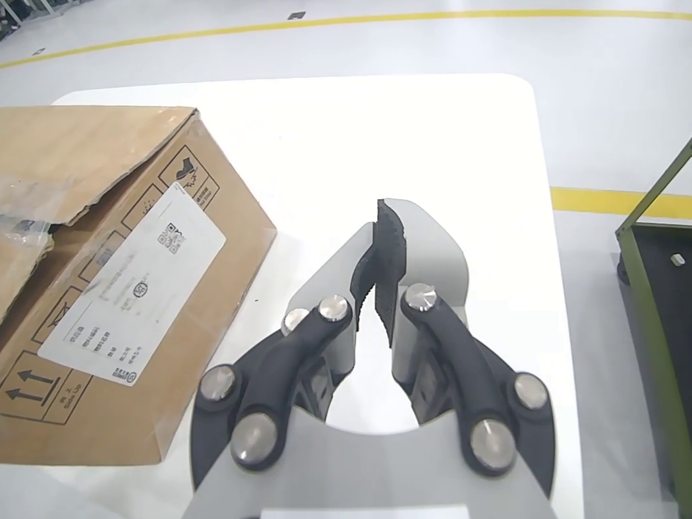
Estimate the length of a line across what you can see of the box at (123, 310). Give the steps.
Actual size ≈ 26.9 cm
Edges: (123, 107), (123, 464)
Apparent size = 464 − 107 = 357 px
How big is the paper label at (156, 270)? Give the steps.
Actual size ≈ 12.6 cm
Edges: (83, 371), (202, 210)
Apparent size = √((202 − 83)² + (371 − 210)²) = 200 px
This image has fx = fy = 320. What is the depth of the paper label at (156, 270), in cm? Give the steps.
Depth = focal length × actual size / apparent size = 320 × 12.6 / 200 = 20.2 cm
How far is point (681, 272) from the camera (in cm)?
73.3
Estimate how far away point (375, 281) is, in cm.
11.9
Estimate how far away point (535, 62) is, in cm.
152.1
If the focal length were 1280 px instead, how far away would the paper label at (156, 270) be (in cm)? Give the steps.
Depth = focal length × actual size / apparent size = 1280 × 12.6 / 200 = 80.6 cm
